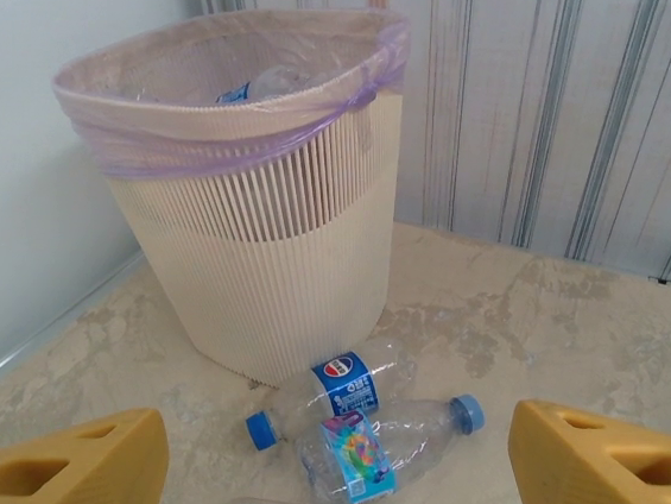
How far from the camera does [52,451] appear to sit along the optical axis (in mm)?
72

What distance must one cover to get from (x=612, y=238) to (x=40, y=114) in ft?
2.46

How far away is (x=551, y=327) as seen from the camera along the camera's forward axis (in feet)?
1.65

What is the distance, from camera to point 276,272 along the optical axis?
1.172 ft

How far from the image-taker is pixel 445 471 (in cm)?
39.1

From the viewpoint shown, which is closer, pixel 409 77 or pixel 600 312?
pixel 600 312

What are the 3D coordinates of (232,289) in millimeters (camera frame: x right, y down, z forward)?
(-85, 31, 378)

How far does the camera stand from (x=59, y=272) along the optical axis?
0.64 metres

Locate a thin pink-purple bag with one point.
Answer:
(228, 104)

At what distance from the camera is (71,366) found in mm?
511

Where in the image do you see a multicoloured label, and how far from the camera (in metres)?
(359, 455), 0.353 metres

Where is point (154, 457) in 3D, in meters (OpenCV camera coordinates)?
(-0.035, 0.039, 0.088)

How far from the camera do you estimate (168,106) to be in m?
0.27

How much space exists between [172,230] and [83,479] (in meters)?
0.31

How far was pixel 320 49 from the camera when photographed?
1.510 feet

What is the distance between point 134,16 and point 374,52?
490 millimetres

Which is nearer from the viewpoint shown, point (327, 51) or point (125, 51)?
point (125, 51)

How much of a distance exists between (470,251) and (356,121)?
0.35 metres

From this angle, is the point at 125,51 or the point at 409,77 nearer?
the point at 125,51
